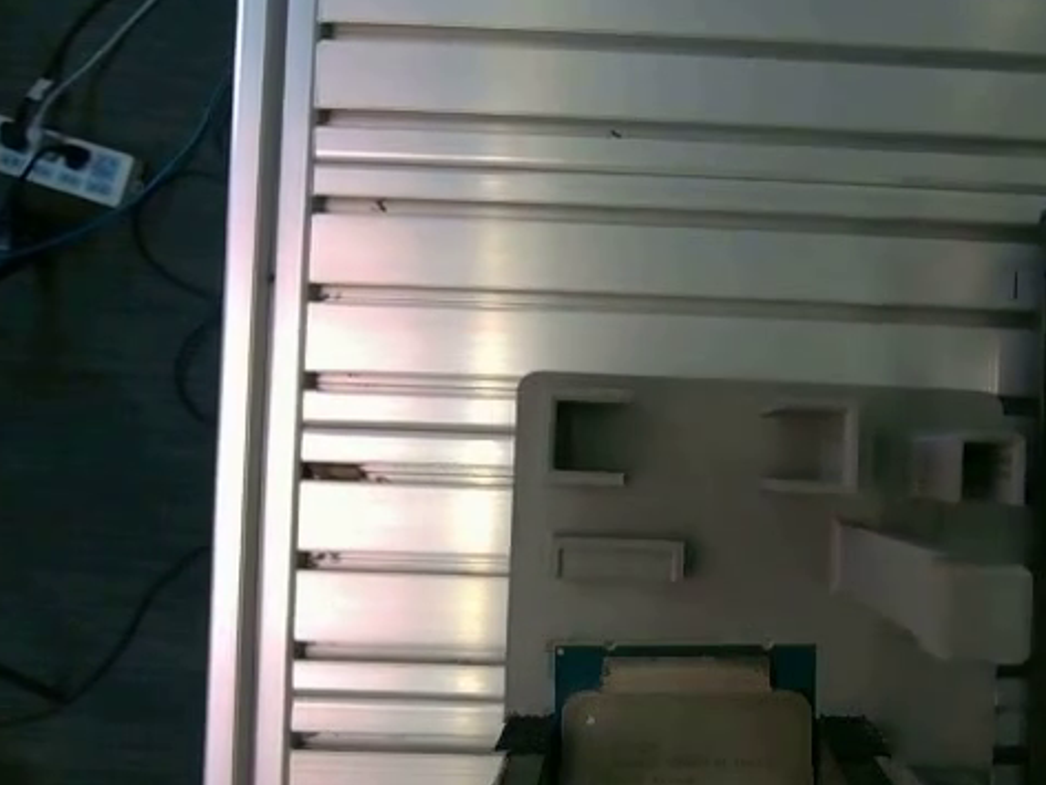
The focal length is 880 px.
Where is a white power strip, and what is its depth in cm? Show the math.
Position in the image: (107, 178)
Edges: (38, 185), (55, 132)
Apparent span = √((55 − 38)² + (185 − 132)²) = 56 px
Actual span ≈ 7.3 cm
Depth = focal length × actual span ÷ apparent span = 880 × 7.3 ÷ 56 = 114.7 cm
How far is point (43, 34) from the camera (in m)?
1.172
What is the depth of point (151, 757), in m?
1.161
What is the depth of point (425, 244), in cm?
38.8
